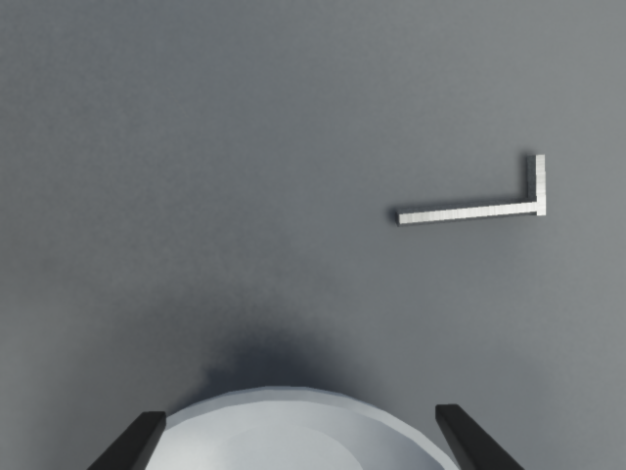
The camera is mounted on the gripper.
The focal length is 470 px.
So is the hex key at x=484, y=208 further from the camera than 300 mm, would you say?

no

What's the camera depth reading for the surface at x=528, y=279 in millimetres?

167 mm

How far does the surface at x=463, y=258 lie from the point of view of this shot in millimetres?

165 mm

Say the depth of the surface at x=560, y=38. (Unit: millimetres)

157 mm

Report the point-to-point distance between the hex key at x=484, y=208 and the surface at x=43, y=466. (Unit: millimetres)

175 mm

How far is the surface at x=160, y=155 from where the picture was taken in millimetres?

154 mm

